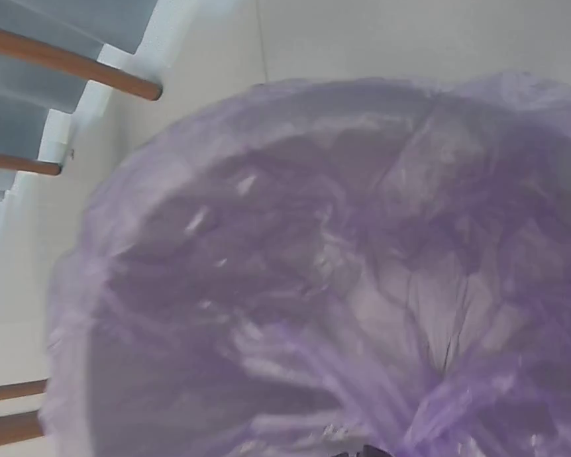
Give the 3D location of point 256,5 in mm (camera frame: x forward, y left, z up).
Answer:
(419, 48, 288)

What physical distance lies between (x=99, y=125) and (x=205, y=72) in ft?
0.881

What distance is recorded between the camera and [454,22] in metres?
0.280

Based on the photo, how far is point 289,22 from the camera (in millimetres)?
385

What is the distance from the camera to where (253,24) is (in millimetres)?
417

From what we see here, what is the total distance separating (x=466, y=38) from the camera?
10.75 inches

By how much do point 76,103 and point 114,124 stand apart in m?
0.127

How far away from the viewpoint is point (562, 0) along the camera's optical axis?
0.223m

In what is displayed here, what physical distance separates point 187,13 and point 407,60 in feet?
1.203

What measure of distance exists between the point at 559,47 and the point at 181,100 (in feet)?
1.468

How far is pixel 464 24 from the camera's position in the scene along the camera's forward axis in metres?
0.275

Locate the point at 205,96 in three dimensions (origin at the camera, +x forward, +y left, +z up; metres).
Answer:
(0.448, 0.108, 0.172)

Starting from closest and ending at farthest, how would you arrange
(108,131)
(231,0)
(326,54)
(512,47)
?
1. (512,47)
2. (326,54)
3. (231,0)
4. (108,131)

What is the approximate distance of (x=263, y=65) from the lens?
1.305 ft

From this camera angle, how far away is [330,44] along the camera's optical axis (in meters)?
0.352

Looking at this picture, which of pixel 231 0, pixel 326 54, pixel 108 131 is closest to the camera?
pixel 326 54

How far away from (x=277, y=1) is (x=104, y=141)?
1.213ft

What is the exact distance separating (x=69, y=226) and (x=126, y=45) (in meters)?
0.348

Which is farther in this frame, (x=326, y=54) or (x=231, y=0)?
(x=231, y=0)

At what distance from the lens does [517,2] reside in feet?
0.812

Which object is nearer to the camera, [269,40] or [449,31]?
[449,31]

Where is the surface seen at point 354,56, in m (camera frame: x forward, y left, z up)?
(0.334, -0.064, 0.177)

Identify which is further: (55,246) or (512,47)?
(55,246)
